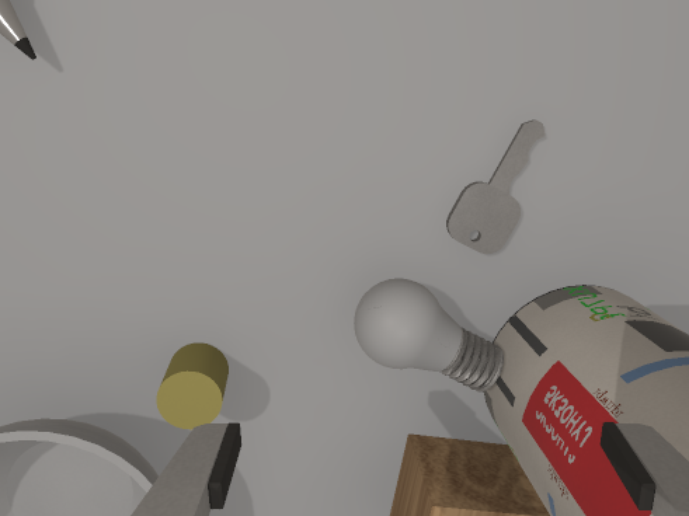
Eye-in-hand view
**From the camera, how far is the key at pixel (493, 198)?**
Along the camera's viewing axis, the key at pixel (493, 198) is 19.8 centimetres out.

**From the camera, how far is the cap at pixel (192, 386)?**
Along the camera's viewing axis, the cap at pixel (192, 386) is 18.8 centimetres out.

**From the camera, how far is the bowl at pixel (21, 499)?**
Along the camera's viewing axis, the bowl at pixel (21, 499) is 21.3 centimetres out.

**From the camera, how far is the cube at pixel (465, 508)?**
Along the camera's viewing axis, the cube at pixel (465, 508) is 18.8 centimetres out.

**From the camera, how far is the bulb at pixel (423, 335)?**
Along the camera's viewing axis, the bulb at pixel (423, 335) is 18.2 centimetres out.

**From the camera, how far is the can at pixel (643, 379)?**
Along the camera's viewing axis, the can at pixel (643, 379) is 15.0 centimetres out.

